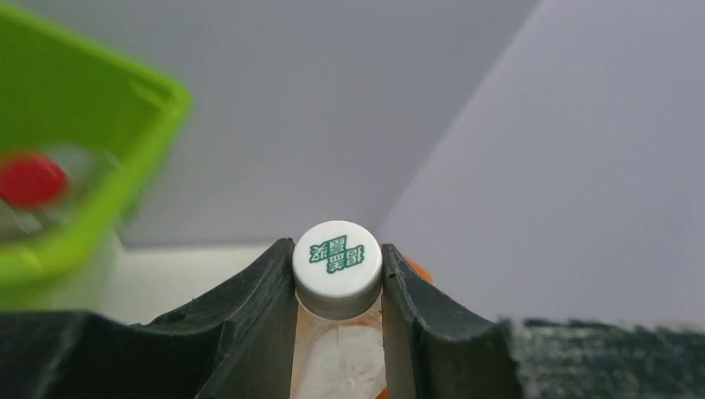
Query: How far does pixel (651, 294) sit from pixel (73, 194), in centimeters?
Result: 78.7
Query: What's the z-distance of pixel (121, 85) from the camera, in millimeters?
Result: 383
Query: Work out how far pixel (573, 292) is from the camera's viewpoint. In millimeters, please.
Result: 695
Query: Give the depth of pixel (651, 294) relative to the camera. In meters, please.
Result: 0.613
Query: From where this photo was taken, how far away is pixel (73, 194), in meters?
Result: 0.216
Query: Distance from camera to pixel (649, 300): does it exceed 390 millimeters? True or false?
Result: true
